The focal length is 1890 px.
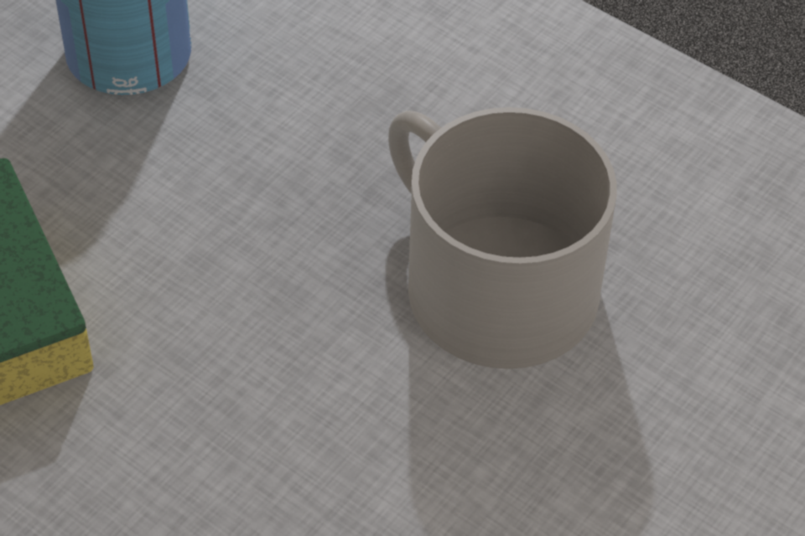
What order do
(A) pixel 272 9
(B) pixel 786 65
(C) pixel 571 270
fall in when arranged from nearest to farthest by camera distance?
(C) pixel 571 270 → (A) pixel 272 9 → (B) pixel 786 65

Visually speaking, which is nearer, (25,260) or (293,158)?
(25,260)

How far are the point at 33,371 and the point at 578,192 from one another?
0.863ft

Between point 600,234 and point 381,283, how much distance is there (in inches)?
4.93

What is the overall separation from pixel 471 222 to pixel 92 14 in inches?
8.30

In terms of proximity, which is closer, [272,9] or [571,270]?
[571,270]

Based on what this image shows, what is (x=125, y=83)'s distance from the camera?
0.960 metres

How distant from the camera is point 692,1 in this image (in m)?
2.351

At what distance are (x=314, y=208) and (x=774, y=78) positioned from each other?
1.442m

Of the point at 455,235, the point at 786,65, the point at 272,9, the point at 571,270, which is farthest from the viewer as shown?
the point at 786,65

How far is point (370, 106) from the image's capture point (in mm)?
973

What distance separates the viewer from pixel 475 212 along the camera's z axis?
0.918 meters

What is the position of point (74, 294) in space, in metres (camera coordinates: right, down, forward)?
(-0.155, 0.012, 0.895)

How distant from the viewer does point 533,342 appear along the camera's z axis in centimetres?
85.9

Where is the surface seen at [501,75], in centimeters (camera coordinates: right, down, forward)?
(5.2, -10.0, 98.8)

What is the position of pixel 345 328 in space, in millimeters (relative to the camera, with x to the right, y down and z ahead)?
(-27, 28, 885)

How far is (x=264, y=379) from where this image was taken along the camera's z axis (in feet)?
2.844

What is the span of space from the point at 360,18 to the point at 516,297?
0.245 m

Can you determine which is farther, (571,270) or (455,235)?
(455,235)

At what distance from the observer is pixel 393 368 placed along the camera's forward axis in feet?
2.861

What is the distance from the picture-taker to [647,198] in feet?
3.076

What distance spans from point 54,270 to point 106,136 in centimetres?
12.1

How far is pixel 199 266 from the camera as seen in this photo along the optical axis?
2.975 feet
